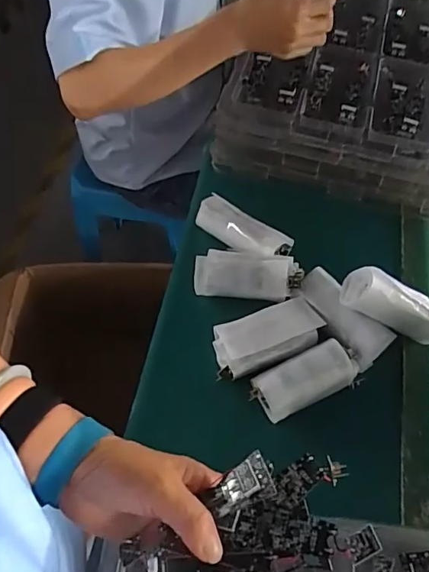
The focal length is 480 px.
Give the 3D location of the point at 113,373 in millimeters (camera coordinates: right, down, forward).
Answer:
(-190, 167, 930)

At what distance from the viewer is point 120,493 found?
30.1cm

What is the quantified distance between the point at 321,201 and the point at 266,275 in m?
0.195

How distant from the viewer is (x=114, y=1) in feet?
1.991

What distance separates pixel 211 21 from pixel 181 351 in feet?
1.293

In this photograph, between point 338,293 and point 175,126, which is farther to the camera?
point 175,126

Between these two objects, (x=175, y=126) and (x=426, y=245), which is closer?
(x=426, y=245)

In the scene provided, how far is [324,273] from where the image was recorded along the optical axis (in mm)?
590

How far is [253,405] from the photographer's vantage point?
2.061 ft

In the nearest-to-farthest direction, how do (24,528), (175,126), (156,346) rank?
1. (24,528)
2. (156,346)
3. (175,126)

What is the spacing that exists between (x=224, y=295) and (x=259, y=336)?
8.1cm

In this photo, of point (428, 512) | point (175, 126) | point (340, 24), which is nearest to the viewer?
point (428, 512)

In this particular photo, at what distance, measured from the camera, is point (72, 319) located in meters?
1.005

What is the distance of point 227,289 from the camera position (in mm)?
589

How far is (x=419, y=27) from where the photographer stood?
0.784m

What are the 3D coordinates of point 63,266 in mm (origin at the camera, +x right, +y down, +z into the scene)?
(-329, -41, 1103)

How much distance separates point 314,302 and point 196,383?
7.64 inches

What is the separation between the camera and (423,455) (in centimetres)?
50.3

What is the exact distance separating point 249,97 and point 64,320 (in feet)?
1.891

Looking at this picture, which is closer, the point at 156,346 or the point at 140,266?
the point at 156,346

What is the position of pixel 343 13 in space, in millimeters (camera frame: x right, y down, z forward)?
(217, -454, 805)

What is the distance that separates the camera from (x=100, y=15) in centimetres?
61.2

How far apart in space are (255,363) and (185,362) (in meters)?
0.140
